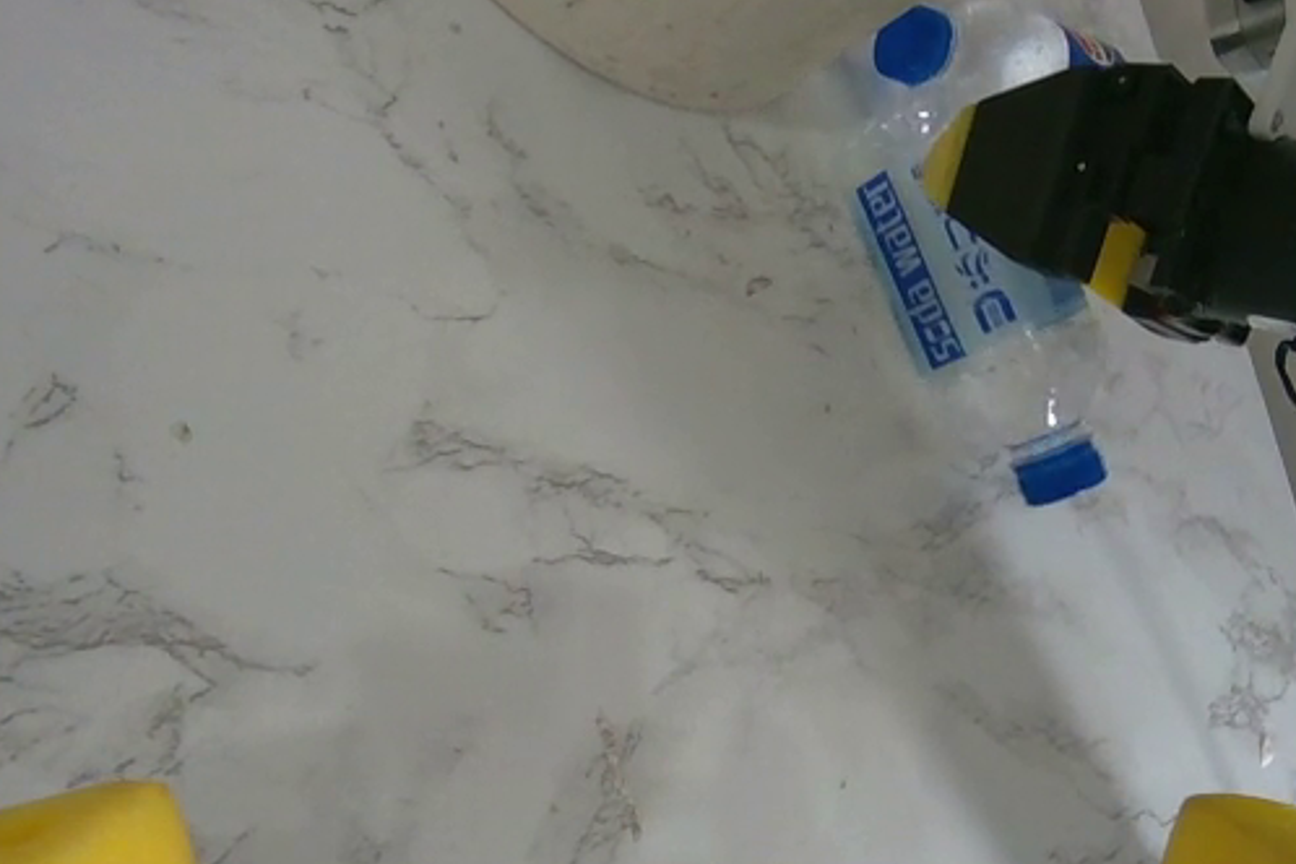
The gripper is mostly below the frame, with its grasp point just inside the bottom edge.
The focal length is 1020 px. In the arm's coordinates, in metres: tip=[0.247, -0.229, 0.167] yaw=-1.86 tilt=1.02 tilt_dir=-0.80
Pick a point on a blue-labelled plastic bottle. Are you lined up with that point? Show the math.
Blue-labelled plastic bottle: pixel (935, 300)
Spot straight below the gripper: (214, 847)
Offset right in the picture ~ 0.224 m
Offset up in the picture ~ 0.202 m
Picture right, in the arm's axes = (cos(yaw), sin(yaw)) = (cos(-1.86), sin(-1.86)) = (-0.285, -0.958)
Picture up, in the arm's axes = (-sin(yaw), cos(yaw)) = (0.958, -0.285)
Move = offset right * picture right + offset up * picture up = 0.224 * (-0.285, -0.958) + 0.202 * (0.958, -0.285) = (0.130, -0.272) m
Target = tip + move = (0.247, -0.229) + (0.130, -0.272) = (0.377, -0.501) m
Length of the move = sqrt(0.130**2 + (-0.272)**2) = 0.301 m
Lined up (within 0.02 m)? 0.301 >= 0.02, so no
